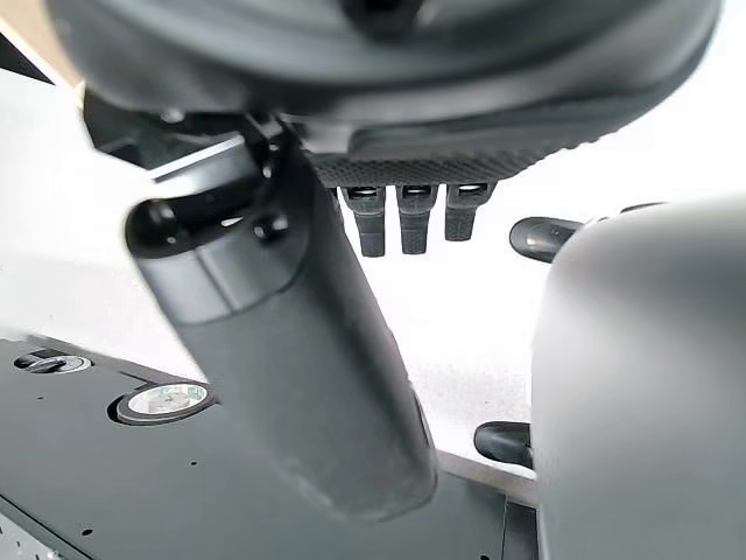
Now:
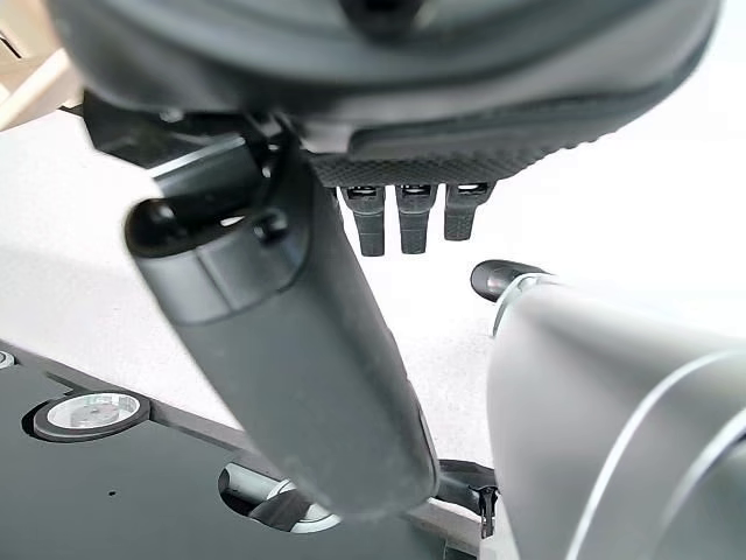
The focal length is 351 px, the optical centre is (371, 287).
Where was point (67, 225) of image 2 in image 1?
hidden
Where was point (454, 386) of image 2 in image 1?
[500, 346]
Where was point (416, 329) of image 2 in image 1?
[458, 294]
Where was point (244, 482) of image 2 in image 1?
hidden
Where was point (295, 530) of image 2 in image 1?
hidden
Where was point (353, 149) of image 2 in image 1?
on the gripper
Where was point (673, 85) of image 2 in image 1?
on the gripper
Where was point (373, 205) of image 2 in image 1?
on the gripper
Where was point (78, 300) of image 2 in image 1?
[145, 302]
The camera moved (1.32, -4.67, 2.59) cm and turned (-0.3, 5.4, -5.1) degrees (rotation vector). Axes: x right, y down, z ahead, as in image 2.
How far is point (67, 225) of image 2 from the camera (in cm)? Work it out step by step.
Match in image 1: hidden, so can't triangulate
Depth by eye ≈ 72.1 cm
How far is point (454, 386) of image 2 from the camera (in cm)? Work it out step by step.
Match in image 1: (500, 346)
Lens distortion: small
Corrected for the turn = (500, 346) rotated by (0.3, -5.4, 5.1) degrees = (458, 352)
Disparity in y = 352 - 386 = -34 px
Pixels from centre = 352 - 287 = 65 px
Depth = (focal length * move down - pixels from centre * move ahead) / disparity = (351 * (-4.67) - 65 * 2.59) / (-34) = (-1639.17 - 168.35) / (-34) = -1807.52 / (-34) = 53.2 cm
